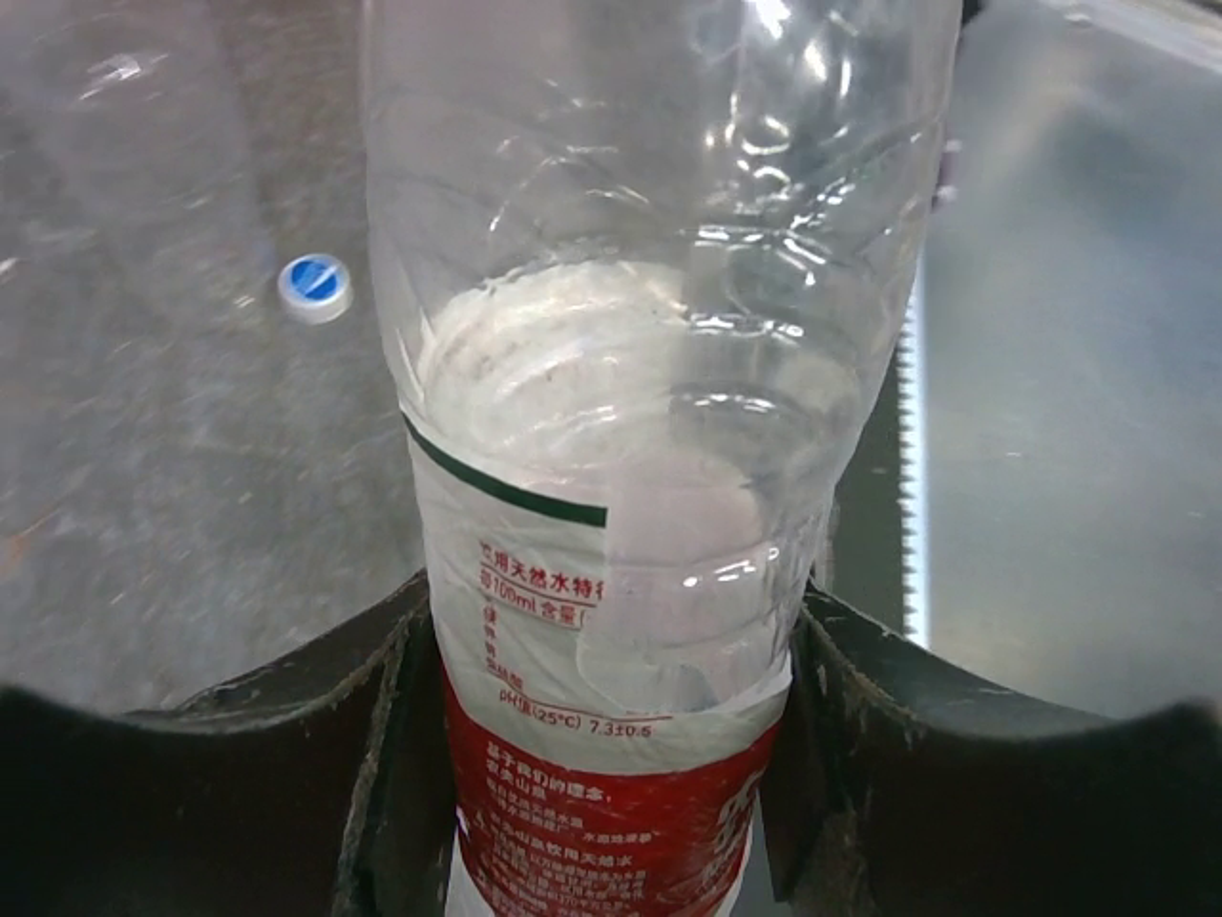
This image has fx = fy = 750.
<question>From this vantage point, how far off is the blue cap? Reply in plain English.</question>
<answer>In this image, the depth of the blue cap is roughly 36.3 centimeters.</answer>
<question>The blue cap: how wide? Reply in plain English.</question>
<answer>The real width of the blue cap is roughly 3.6 centimeters.</answer>
